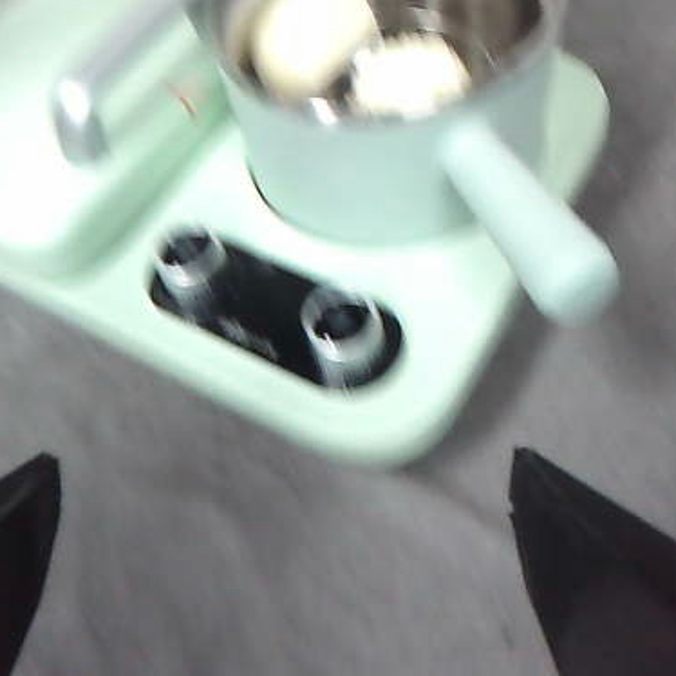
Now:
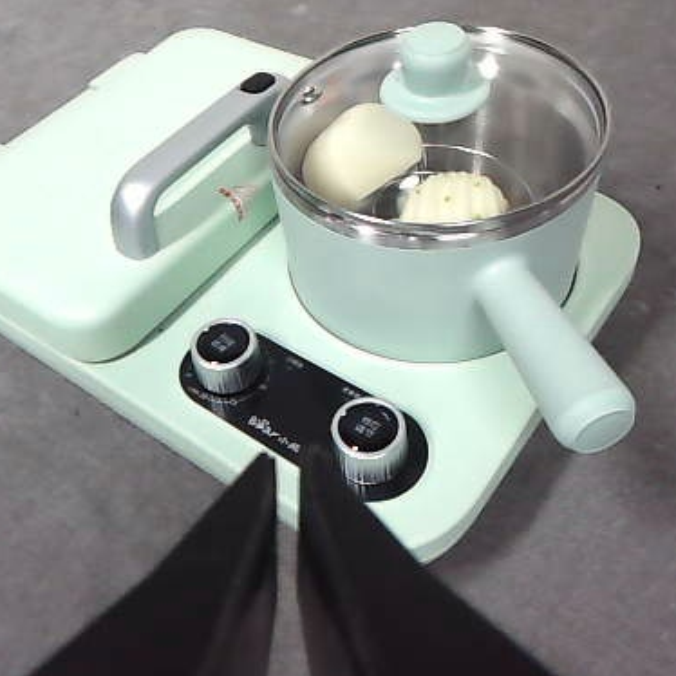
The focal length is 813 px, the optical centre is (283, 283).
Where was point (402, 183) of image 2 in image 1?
[356, 58]
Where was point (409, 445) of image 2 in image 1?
[385, 334]
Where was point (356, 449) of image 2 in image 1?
[333, 346]
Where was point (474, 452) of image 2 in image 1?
[452, 336]
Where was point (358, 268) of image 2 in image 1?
[319, 157]
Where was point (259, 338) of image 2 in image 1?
[223, 239]
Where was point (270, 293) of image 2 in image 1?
[229, 190]
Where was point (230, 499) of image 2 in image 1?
on the gripper
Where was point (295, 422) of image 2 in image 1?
[268, 323]
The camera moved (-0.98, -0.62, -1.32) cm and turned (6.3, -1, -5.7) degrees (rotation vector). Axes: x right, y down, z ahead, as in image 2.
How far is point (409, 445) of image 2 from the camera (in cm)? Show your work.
Match in image 1: (385, 334)
Lens distortion: small
With the camera's turn undone = (385, 334) rotated by (-6.3, 1, 5.7) degrees = (391, 436)
Shift in x = 391 - 409 = -18 px
Pixels from centre = 391 - 283 = 108 px
Depth = (focal length · move right - pixels from centre · move ahead) / shift = (813 · (-0.98) - 108 · (-1.32)) / (-18) = (-796.74 - (-142.56)) / (-18) = -654.18 / (-18) = 36.3 cm
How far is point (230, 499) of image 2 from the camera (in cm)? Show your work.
Match in image 1: it moves with the camera, so can't triangulate
Depth ≈ 10.5 cm
